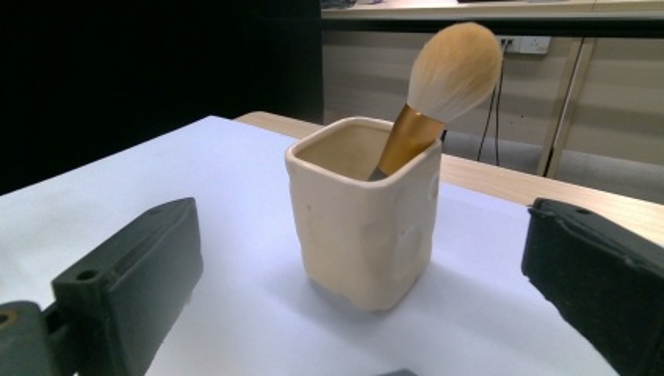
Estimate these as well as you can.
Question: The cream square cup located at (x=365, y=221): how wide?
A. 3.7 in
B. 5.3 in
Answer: A. 3.7 in

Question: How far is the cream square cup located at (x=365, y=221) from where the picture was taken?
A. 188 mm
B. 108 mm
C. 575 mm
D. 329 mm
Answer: A. 188 mm

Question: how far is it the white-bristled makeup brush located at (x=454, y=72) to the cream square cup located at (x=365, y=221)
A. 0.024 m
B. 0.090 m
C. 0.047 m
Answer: B. 0.090 m

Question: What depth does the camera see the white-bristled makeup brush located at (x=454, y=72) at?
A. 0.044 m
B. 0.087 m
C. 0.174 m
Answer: C. 0.174 m

